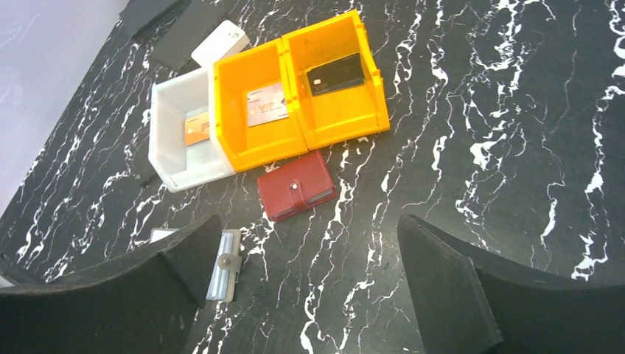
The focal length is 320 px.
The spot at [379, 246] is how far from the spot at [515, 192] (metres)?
0.182
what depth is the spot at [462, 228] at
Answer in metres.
0.399
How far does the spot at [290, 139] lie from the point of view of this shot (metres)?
0.464
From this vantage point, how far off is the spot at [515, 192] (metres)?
0.394
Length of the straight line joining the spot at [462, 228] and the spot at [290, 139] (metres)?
0.258
